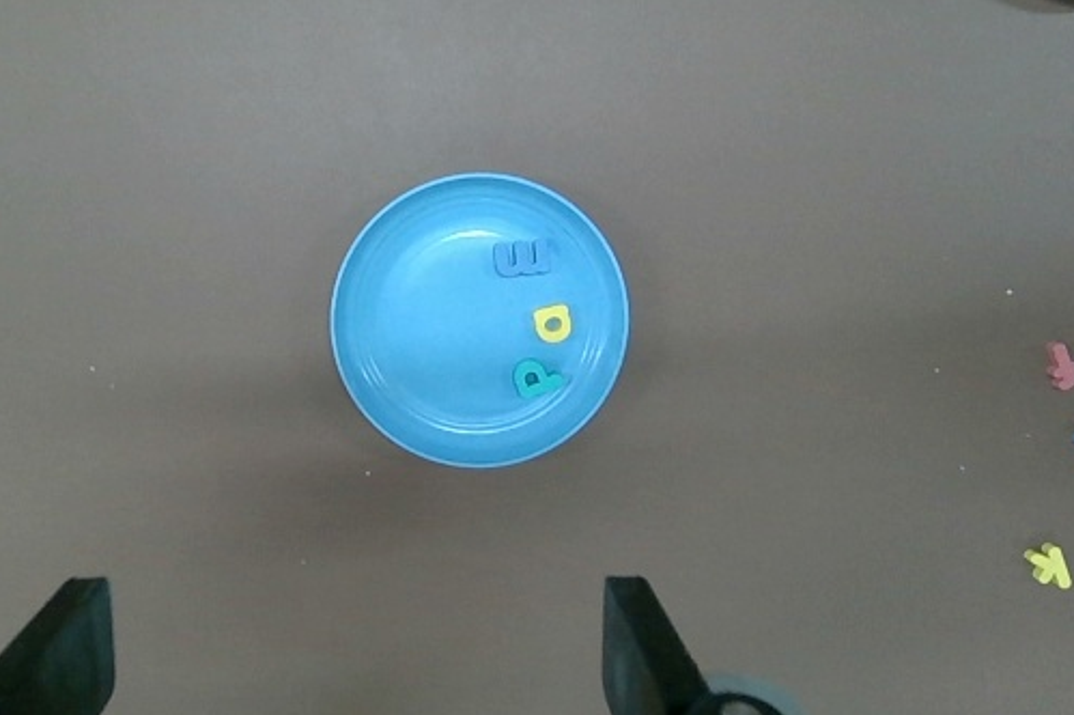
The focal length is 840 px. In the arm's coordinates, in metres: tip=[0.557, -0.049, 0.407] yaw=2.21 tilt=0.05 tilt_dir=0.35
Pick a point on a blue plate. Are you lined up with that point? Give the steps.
Blue plate: pixel (420, 326)
Going straight down, the gripper lands at: (407, 289)
Gap right in the image ≈ 0.009 m
Gap up in the image ≈ -0.025 m
Image right, in the arm's axes = (cos(yaw), sin(yaw)) = (cos(2.21), sin(2.21)) = (-0.597, 0.803)
Image up, in the arm's axes = (-sin(yaw), cos(yaw)) = (-0.803, -0.597)
Move = gap right · image right + gap up · image up = 0.009 · (-0.597, 0.803) + (-0.025) · (-0.803, -0.597) = (0.015, 0.022) m
New position = tip + move = (0.557, -0.049) + (0.015, 0.022) = (0.572, -0.027) m
Length of the move = √(0.015² + 0.022²) = 0.027 m
Lined up (within 0.02 m)? 0.027 ≥ 0.02, so no
